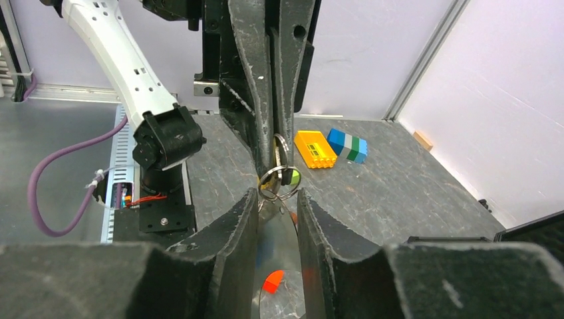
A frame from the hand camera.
The spot at (281, 77) vs the spot at (534, 212), which is nearer the lens? Format: JSON
Answer: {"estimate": "spot at (281, 77)"}
Find the depth of the spot at (211, 92). Measure in centimeters. Round it. Format: JSON
Answer: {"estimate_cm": 20}
At what distance from the camera does the spot at (81, 99) appear in centimeters? Round it. Format: JSON
Answer: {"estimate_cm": 61}
What's the depth to the spot at (312, 131) in centimeters? Round it. Format: JSON
Answer: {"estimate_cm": 70}
